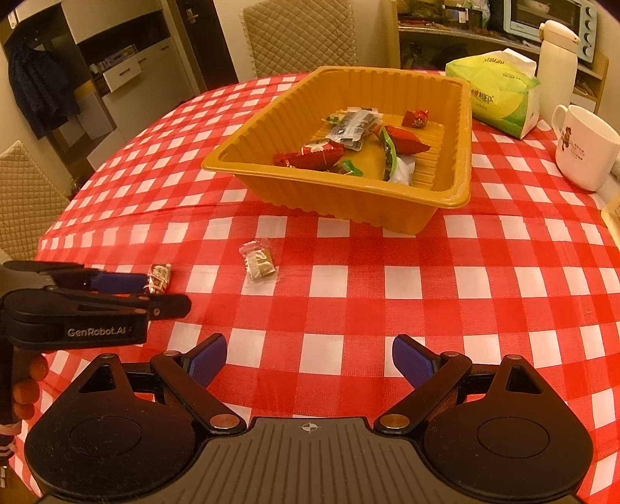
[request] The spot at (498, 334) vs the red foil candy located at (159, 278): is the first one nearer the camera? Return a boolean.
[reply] True
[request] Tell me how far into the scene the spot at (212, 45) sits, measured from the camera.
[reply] Somewhere near 224.9cm.
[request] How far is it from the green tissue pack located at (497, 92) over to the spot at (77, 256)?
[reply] I'd say 60.8cm.
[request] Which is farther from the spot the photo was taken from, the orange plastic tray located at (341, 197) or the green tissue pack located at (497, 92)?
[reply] The green tissue pack is deeper.
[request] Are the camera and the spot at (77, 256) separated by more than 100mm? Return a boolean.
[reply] True
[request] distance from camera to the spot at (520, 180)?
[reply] Looks like 24.8cm.
